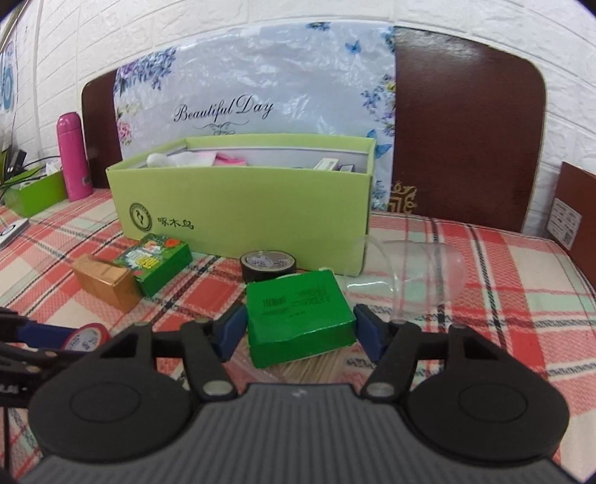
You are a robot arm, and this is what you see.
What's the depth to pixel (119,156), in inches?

17.8 in

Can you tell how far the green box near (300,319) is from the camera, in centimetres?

12.8 cm

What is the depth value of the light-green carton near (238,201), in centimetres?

21.8 cm

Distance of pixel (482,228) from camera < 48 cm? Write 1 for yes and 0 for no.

1

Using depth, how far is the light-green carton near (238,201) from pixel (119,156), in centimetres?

41.2 cm

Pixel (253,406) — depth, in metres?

0.050 m

